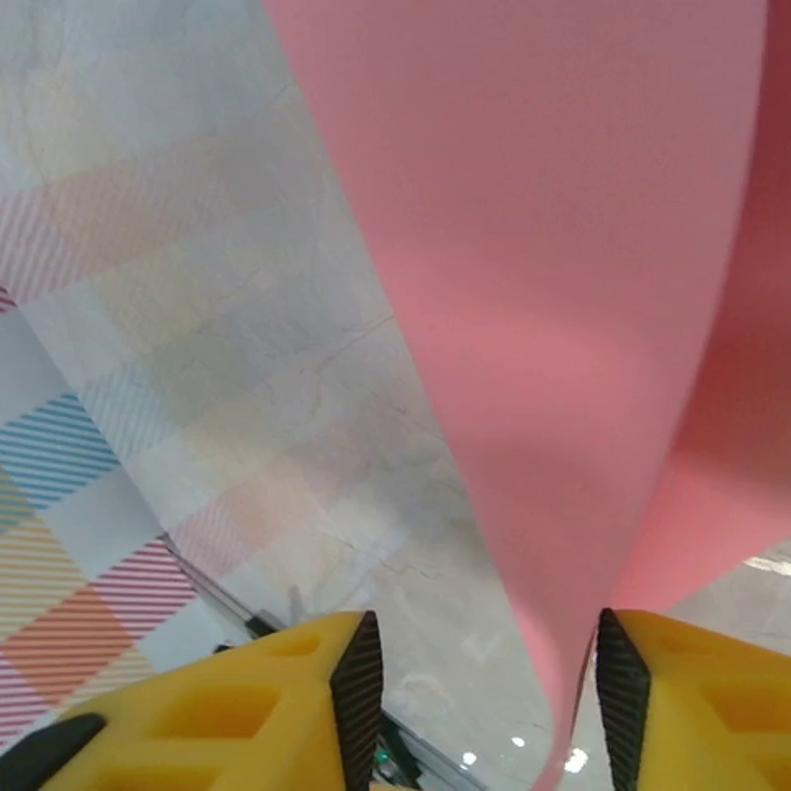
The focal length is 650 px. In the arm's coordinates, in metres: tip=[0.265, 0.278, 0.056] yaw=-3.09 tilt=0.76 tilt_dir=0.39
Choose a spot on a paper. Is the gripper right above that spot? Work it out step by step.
Paper: at (567, 280)
Going straight down, the gripper lands at: (652, 466)
Offset right in the picture ≈ -0.021 m
Offset up in the picture ≈ 0.031 m
Picture right, in the arm's axes = (cos(yaw), sin(yaw)) = (cos(-3.09), sin(-3.09)) = (-0.999, -0.052)
Picture up, in the arm's axes = (-sin(yaw), cos(yaw)) = (0.052, -0.999)
Move = offset right * picture right + offset up * picture up = -0.021 * (-0.999, -0.052) + 0.031 * (0.052, -0.999) = (0.023, -0.030) m
Goal = tip + move = (0.265, 0.278) + (0.023, -0.030) = (0.288, 0.248) m
Distance to move = sqrt(0.023^2 + (-0.030)^2) = 0.038 m
Lined up (within 0.02 m)? 0.038 >= 0.02, so no
